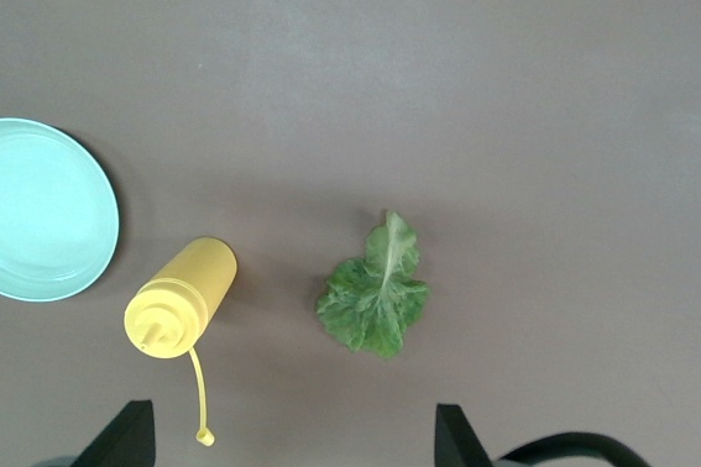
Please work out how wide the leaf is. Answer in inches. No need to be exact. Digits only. 6
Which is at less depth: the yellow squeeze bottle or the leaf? yellow squeeze bottle
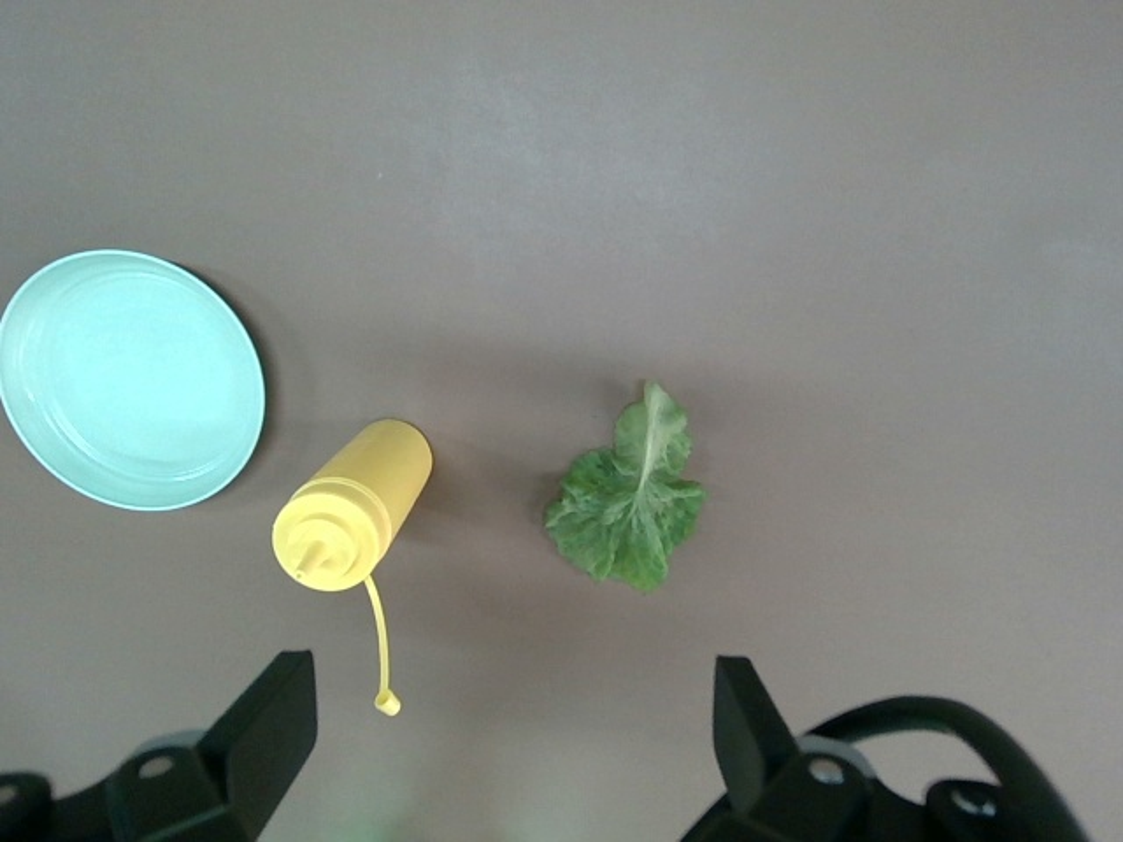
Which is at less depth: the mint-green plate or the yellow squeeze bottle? yellow squeeze bottle
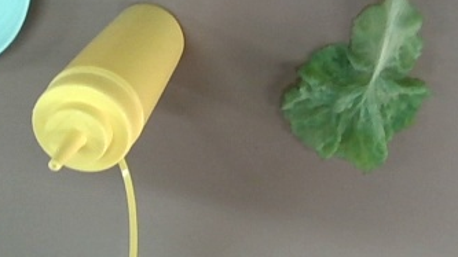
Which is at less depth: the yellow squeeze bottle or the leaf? yellow squeeze bottle
